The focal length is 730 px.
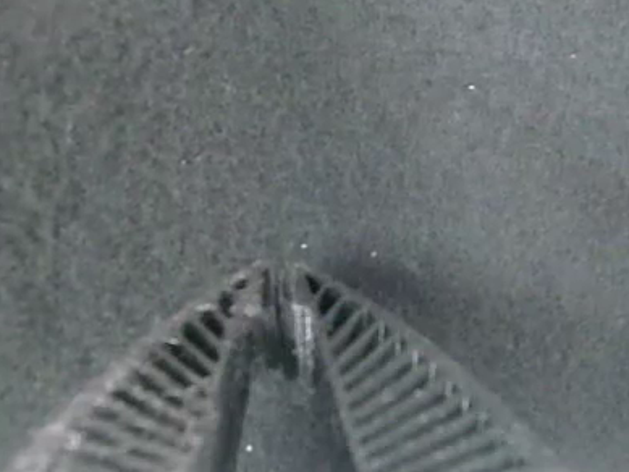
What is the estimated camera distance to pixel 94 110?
149 millimetres

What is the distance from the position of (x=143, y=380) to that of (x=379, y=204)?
0.07m

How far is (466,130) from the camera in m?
0.16

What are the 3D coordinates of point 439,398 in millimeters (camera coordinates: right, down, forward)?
(16, 21, 98)

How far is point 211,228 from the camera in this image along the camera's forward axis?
15.0 centimetres

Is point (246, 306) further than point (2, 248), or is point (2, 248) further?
point (2, 248)

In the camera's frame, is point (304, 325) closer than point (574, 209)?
Yes

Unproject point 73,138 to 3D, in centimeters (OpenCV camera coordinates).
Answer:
(-4.8, -2.0, 14.8)

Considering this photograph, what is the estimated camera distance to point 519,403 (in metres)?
0.16

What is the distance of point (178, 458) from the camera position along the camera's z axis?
0.293 ft

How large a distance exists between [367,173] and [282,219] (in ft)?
0.07

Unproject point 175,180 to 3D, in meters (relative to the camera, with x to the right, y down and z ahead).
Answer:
(-0.028, -0.011, 0.150)

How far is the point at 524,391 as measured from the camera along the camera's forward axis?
158 mm

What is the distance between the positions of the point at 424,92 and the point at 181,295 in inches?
2.65

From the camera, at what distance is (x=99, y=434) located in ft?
0.30

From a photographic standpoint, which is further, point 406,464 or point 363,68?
point 363,68

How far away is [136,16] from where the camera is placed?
0.15m

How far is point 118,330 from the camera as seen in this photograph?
14.7 centimetres

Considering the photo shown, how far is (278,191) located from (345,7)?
43 mm

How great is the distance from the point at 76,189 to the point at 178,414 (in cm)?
6.8

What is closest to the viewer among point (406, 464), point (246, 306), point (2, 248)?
point (406, 464)

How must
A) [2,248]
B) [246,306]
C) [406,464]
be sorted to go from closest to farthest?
[406,464]
[246,306]
[2,248]

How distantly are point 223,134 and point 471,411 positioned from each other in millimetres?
82
